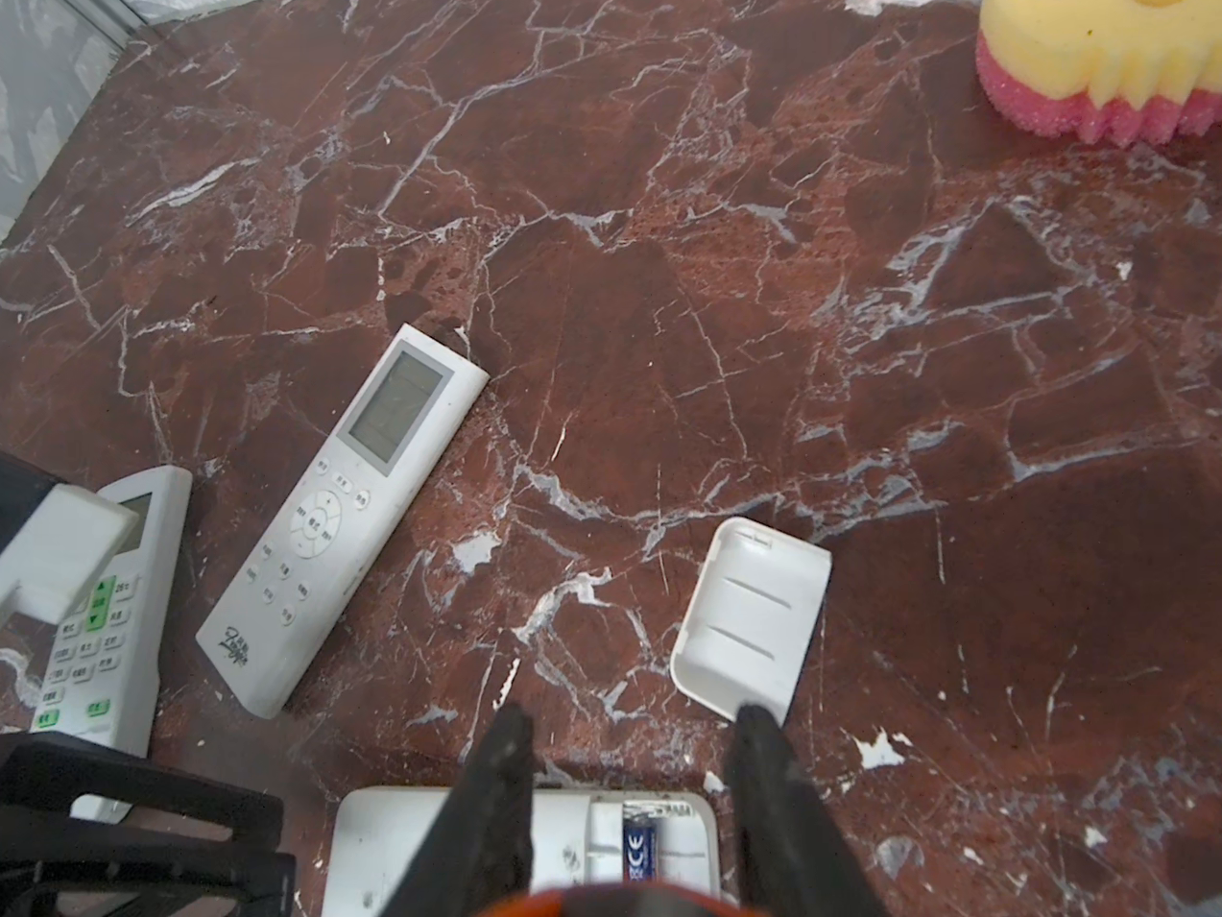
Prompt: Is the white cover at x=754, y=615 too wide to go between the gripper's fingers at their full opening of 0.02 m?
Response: yep

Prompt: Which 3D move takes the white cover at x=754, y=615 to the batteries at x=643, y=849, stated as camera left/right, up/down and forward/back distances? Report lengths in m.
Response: 0.036 m to the left, 0.056 m down, 0.020 m back

